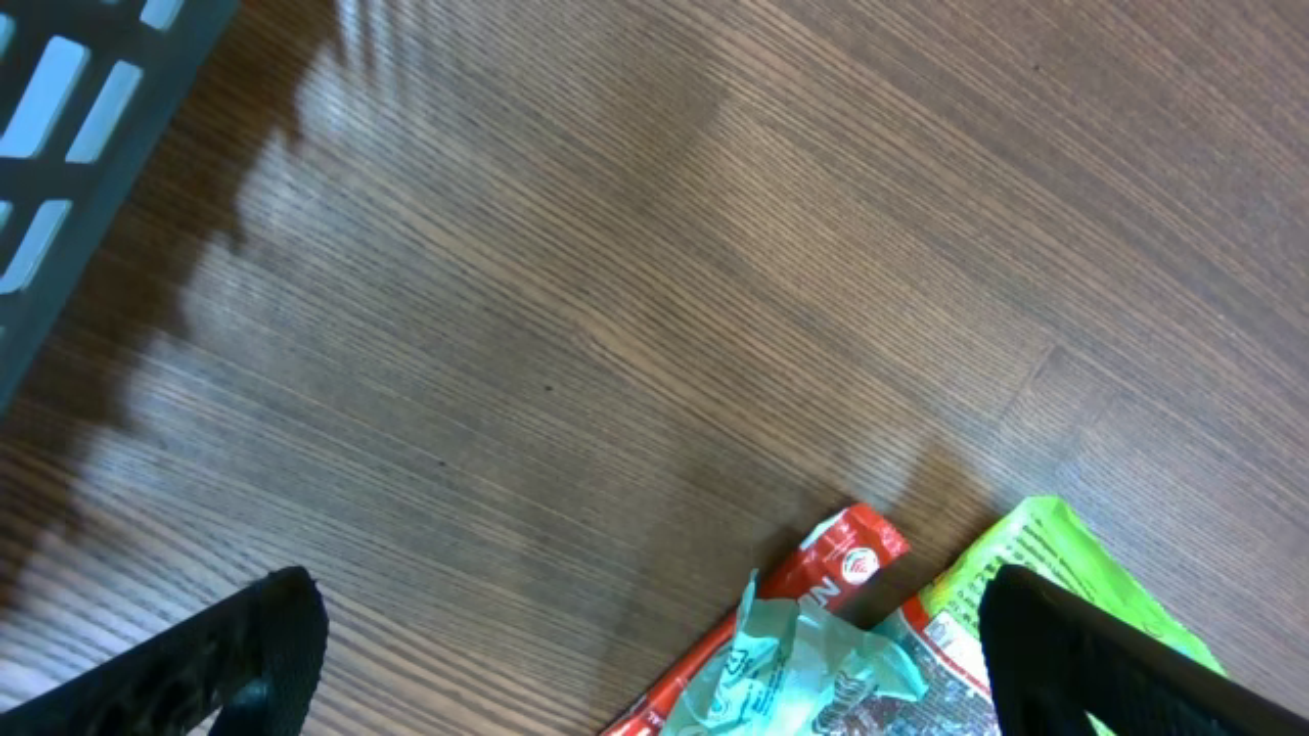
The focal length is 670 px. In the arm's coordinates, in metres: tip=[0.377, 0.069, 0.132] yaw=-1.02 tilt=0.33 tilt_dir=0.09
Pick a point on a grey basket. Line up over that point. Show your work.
Grey basket: at (103, 58)
Where the gripper would land: (593, 397)
Error right in the picture: about -0.109 m
Error up in the picture: about 0.090 m
Picture right, in the arm's axes = (cos(yaw), sin(yaw)) = (cos(-1.02), sin(-1.02)) = (0.523, -0.852)
Picture up, in the arm's axes = (-sin(yaw), cos(yaw)) = (0.852, 0.523)
Move = error right * picture right + error up * picture up = -0.109 * (0.523, -0.852) + 0.090 * (0.852, 0.523) = (0.020, 0.140) m
Goal = tip + move = (0.377, 0.069) + (0.020, 0.140) = (0.397, 0.209) m
Distance to move = sqrt(0.020^2 + 0.140^2) = 0.141 m
Already lined up (within 0.02 m)? 0.141 >= 0.02, so no
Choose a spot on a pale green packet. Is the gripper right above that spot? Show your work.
Pale green packet: at (798, 667)
Where the gripper would land: (593, 397)
Error right in the picture: about 0.063 m
Error up in the picture: about -0.082 m
Picture right, in the arm's axes = (cos(yaw), sin(yaw)) = (cos(-1.02), sin(-1.02)) = (0.523, -0.852)
Picture up, in the arm's axes = (-sin(yaw), cos(yaw)) = (0.852, 0.523)
Move = error right * picture right + error up * picture up = 0.063 * (0.523, -0.852) + (-0.082) * (0.852, 0.523) = (-0.037, -0.097) m
Goal = tip + move = (0.377, 0.069) + (-0.037, -0.097) = (0.340, -0.028) m
Distance to move = sqrt((-0.037)^2 + (-0.097)^2) = 0.104 m
Lined up (within 0.02 m)? 0.104 >= 0.02, so no
